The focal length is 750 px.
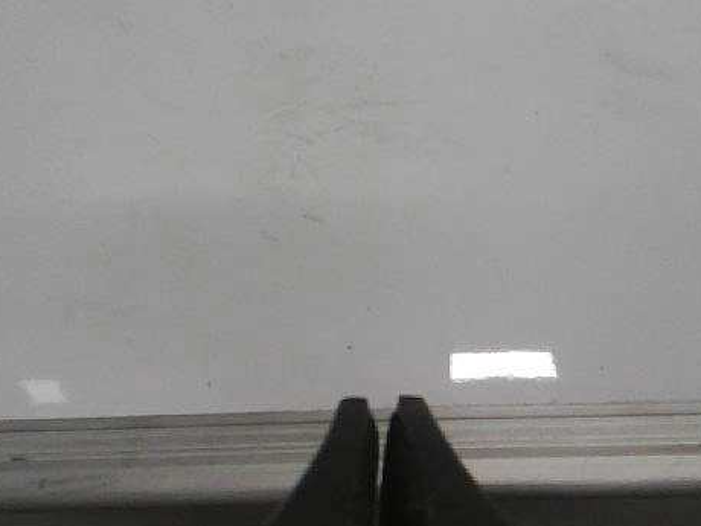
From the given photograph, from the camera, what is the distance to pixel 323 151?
0.604 ft

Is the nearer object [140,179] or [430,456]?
[430,456]

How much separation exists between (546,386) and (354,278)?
52 millimetres

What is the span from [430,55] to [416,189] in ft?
0.113

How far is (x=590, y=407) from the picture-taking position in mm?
177

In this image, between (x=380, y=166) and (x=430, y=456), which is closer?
(x=430, y=456)

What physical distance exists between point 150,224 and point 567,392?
108mm

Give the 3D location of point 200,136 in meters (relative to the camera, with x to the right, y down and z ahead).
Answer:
(-0.037, -0.031, 0.186)

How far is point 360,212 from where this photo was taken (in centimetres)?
18.2

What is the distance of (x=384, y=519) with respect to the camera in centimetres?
10.0

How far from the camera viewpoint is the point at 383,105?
18.4cm

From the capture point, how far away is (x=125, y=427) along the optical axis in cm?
18.2

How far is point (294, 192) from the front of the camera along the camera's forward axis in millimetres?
184

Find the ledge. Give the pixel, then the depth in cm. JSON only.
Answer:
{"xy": [654, 453], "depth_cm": 17.3}

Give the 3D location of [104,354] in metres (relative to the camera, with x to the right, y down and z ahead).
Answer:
(-0.059, 0.022, 0.184)

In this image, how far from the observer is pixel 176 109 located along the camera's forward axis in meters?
0.186

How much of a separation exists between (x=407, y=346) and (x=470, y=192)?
4.0 cm
